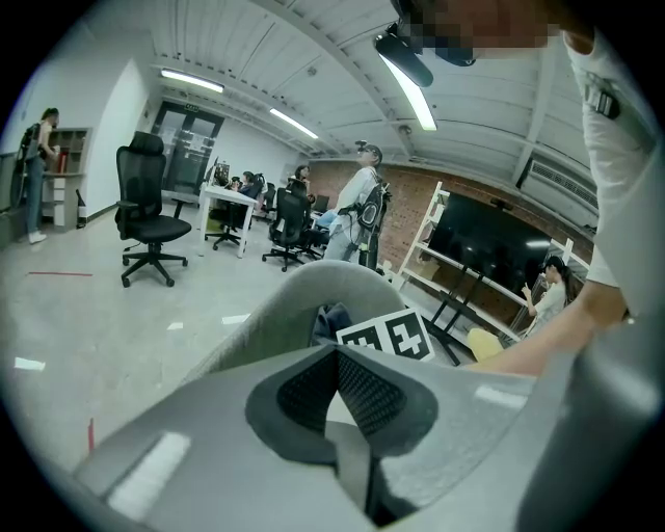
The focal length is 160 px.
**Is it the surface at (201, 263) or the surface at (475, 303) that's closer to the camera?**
Pretty sure it's the surface at (201, 263).

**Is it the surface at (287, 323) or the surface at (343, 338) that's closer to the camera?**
Pretty sure it's the surface at (343, 338).

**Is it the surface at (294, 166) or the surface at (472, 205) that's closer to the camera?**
Pretty sure it's the surface at (472, 205).

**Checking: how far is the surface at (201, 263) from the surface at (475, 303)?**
Close to 3.56 m.

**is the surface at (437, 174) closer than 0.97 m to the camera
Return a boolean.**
false

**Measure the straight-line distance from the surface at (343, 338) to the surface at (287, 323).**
That's roughly 0.14 m.

